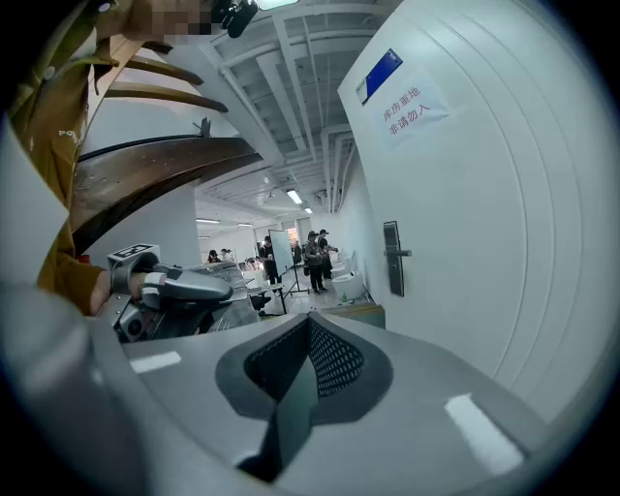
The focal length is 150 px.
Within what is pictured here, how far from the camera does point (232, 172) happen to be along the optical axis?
197.6 centimetres

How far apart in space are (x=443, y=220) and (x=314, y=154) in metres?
1.891

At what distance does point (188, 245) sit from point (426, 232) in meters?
2.684

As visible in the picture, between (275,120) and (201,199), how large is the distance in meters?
2.492

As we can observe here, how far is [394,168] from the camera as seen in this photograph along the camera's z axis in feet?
1.627

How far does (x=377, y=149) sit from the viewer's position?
55.1cm

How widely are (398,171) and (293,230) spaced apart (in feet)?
13.288

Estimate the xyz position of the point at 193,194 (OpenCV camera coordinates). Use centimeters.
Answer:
(-197.4, -86.6, 200.9)

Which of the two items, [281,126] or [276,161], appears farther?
[276,161]

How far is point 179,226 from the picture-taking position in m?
1.734

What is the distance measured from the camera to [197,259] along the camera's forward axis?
200.9 centimetres

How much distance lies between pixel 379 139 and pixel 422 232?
1.416 feet

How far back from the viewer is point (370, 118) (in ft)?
1.714

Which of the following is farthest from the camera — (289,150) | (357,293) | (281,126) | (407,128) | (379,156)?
(357,293)

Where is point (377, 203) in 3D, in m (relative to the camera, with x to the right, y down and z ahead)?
(0.314, -0.196, 0.640)

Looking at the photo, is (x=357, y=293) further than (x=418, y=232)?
Yes

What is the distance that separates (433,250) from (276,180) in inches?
126.67

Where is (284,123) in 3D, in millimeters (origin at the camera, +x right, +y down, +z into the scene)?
(-323, -1514, 1492)

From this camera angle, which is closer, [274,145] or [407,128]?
[407,128]

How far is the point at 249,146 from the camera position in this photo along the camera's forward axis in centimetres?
145.6

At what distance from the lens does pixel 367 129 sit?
561 millimetres

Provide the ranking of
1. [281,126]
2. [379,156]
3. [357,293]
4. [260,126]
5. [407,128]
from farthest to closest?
[357,293] > [281,126] > [260,126] > [379,156] > [407,128]

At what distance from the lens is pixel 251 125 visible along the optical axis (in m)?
1.161
